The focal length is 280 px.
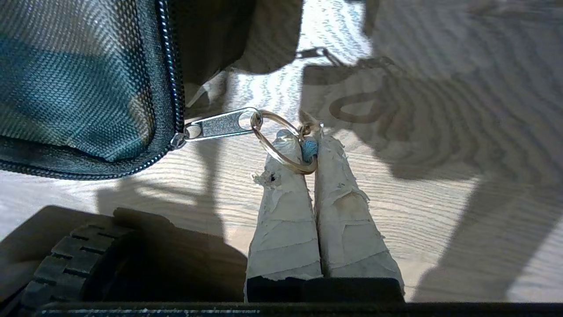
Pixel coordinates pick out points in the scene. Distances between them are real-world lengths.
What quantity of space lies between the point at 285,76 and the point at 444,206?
217 millimetres

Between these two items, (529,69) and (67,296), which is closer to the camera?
(529,69)

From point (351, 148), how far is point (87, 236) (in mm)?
320

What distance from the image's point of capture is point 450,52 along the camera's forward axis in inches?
8.92

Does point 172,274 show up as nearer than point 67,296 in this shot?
No

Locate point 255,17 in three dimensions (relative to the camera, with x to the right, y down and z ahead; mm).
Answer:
(-23, -117, 231)

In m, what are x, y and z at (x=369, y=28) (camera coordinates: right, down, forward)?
(0.068, -0.105, 0.225)

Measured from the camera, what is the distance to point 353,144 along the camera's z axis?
0.914ft

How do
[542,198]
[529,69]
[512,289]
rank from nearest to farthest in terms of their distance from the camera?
[529,69] < [542,198] < [512,289]

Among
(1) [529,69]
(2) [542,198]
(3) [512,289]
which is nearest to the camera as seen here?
(1) [529,69]

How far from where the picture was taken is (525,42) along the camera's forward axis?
216 millimetres

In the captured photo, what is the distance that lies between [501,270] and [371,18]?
0.335 m

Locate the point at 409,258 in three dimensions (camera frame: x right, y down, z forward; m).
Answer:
(0.157, 0.121, 0.351)

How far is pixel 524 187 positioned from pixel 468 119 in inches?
3.99

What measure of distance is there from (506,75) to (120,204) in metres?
0.430

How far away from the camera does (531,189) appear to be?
0.281 metres

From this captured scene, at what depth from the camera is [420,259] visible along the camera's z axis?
34.9 centimetres

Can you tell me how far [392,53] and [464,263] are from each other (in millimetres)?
273

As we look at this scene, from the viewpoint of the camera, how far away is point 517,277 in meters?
0.344

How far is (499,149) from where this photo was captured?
263 mm

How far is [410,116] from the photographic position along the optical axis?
0.258 metres

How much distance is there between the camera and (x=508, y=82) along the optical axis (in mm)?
233

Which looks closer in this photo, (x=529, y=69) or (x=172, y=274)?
(x=529, y=69)
